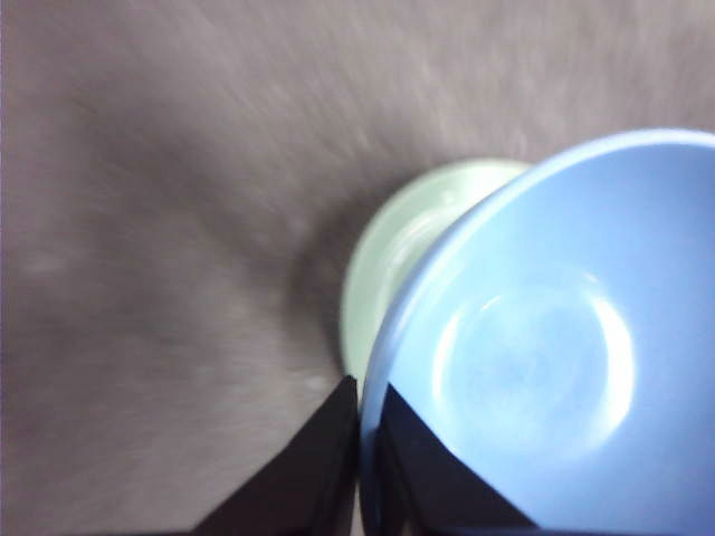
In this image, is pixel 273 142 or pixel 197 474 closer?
pixel 197 474

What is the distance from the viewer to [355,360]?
0.862 feet

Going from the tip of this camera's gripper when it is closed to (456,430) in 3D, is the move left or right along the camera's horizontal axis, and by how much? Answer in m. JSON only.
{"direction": "right", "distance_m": 0.028}

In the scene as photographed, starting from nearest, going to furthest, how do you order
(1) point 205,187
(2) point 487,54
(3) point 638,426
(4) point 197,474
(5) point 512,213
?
(5) point 512,213
(3) point 638,426
(4) point 197,474
(1) point 205,187
(2) point 487,54

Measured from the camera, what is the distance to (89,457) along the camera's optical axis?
0.765ft

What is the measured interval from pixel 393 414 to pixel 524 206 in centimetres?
6.9

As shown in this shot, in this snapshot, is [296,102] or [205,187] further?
[296,102]

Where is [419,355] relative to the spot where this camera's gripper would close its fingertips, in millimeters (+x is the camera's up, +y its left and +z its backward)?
(3, -15, -29)

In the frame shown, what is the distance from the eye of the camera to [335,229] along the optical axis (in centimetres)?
29.7

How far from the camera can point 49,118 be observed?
0.886 feet

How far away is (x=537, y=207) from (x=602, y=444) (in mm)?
85

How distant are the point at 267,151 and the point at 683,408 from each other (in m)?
0.238

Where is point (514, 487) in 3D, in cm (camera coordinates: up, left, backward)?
(-6.9, -4.7, -16.1)

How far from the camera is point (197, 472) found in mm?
243

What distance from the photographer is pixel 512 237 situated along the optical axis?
0.474 ft

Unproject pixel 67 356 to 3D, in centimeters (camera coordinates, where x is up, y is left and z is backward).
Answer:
(-4.2, 14.2, -24.3)

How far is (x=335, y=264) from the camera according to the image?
29.2 centimetres

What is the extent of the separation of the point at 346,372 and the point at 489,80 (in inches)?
9.04

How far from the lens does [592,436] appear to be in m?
0.167

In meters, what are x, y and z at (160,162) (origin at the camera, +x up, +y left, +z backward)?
(0.058, 0.113, -0.280)

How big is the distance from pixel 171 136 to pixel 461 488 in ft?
0.873

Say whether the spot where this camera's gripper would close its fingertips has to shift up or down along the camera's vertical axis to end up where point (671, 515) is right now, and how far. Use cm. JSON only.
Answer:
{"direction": "down", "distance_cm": 4.6}

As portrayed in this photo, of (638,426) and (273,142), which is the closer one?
(638,426)

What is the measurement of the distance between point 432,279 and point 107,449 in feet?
0.664

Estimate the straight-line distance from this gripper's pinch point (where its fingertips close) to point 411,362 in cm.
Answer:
3.0

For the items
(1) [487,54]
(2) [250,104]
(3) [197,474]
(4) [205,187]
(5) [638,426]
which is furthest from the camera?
(1) [487,54]

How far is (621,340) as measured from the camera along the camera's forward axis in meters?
0.167
